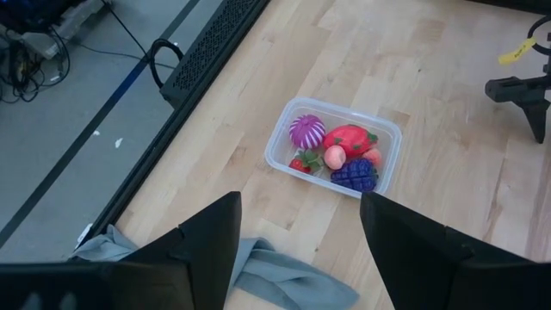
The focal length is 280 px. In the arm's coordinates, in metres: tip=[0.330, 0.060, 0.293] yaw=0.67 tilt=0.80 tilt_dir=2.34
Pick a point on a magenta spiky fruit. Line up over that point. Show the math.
Magenta spiky fruit: at (307, 132)
Going straight down, the gripper lands at: (308, 266)
Error right in the picture: about 0.007 m
Error up in the picture: about 0.183 m
Picture right, in the arm's axes = (cos(yaw), sin(yaw)) = (cos(0.67), sin(0.67)) = (0.784, 0.621)
Picture up, in the arm's axes = (-sin(yaw), cos(yaw)) = (-0.621, 0.784)
Move = error right * picture right + error up * picture up = 0.007 * (0.784, 0.621) + 0.183 * (-0.621, 0.784) = (-0.108, 0.148) m
New position = tip + move = (0.330, 0.060) + (-0.108, 0.148) = (0.222, 0.208) m
Distance to move = sqrt((-0.108)^2 + 0.148^2) = 0.183 m
Already lined up (within 0.02 m)? 0.183 >= 0.02, so no
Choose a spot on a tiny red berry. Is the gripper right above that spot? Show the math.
Tiny red berry: at (299, 164)
Going straight down, the gripper lands at: (308, 266)
Error right in the picture: about -0.008 m
Error up in the picture: about 0.136 m
Picture right, in the arm's axes = (cos(yaw), sin(yaw)) = (cos(0.67), sin(0.67)) = (0.784, 0.621)
Picture up, in the arm's axes = (-sin(yaw), cos(yaw)) = (-0.621, 0.784)
Move = error right * picture right + error up * picture up = -0.008 * (0.784, 0.621) + 0.136 * (-0.621, 0.784) = (-0.091, 0.102) m
New position = tip + move = (0.330, 0.060) + (-0.091, 0.102) = (0.239, 0.162) m
Distance to move = sqrt((-0.091)^2 + 0.102^2) = 0.137 m
Lined up (within 0.02 m)? 0.137 >= 0.02, so no
